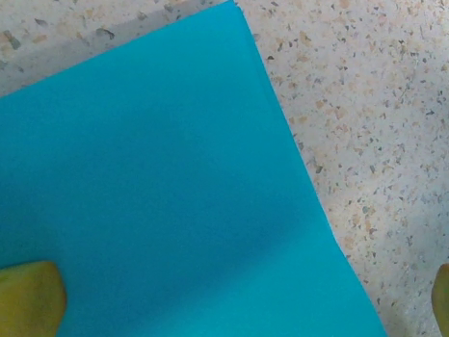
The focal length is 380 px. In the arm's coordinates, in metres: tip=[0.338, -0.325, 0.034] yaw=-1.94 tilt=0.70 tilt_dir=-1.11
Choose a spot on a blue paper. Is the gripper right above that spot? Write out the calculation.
Blue paper: at (144, 169)
Where the gripper would land: (207, 261)
Error right in the image ≈ -0.020 m
Error up in the image ≈ 0.028 m
Image right, in the arm's axes = (cos(yaw), sin(yaw)) = (cos(-1.94), sin(-1.94)) = (-0.361, -0.933)
Image up, in the arm's axes = (-sin(yaw), cos(yaw)) = (0.933, -0.361)
Move = error right * image right + error up * image up = -0.020 * (-0.361, -0.933) + 0.028 * (0.933, -0.361) = (0.033, 0.009) m
Target = tip + move = (0.338, -0.325) + (0.033, 0.009) = (0.371, -0.316) m
Length of the move = sqrt(0.033^2 + 0.009^2) = 0.034 m
Lined up (within 0.02 m)? 0.034 >= 0.02, so no
